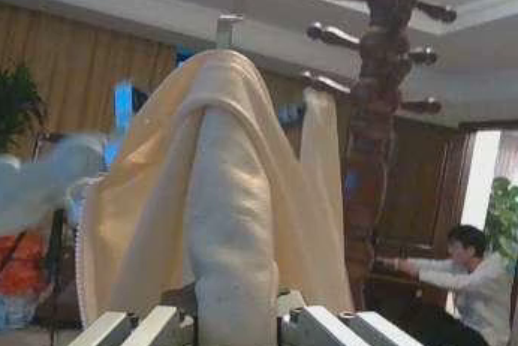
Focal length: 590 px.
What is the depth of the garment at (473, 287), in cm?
376.0
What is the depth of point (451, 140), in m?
5.158
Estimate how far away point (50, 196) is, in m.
0.672
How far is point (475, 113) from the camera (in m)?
5.147
